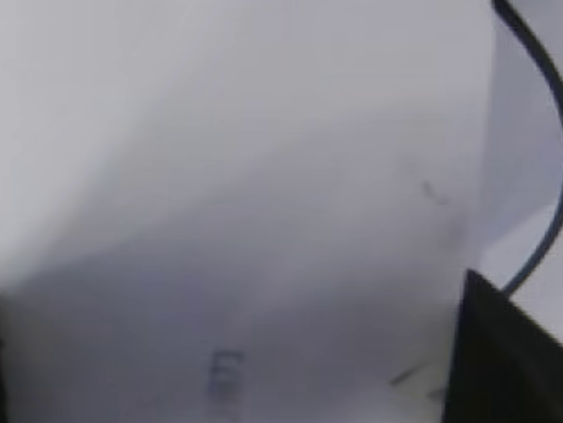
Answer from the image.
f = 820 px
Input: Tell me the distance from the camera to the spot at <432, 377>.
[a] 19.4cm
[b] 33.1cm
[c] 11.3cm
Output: [c] 11.3cm
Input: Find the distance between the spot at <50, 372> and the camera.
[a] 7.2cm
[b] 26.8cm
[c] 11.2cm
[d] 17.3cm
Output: [c] 11.2cm
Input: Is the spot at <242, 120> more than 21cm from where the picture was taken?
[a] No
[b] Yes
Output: [a] No
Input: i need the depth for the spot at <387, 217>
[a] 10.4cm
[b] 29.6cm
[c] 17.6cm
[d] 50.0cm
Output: [a] 10.4cm
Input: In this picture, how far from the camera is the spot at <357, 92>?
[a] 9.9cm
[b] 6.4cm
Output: [a] 9.9cm
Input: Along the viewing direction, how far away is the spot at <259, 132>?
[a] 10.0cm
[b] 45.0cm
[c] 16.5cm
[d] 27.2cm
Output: [a] 10.0cm
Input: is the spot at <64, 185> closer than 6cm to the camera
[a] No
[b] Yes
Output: [a] No
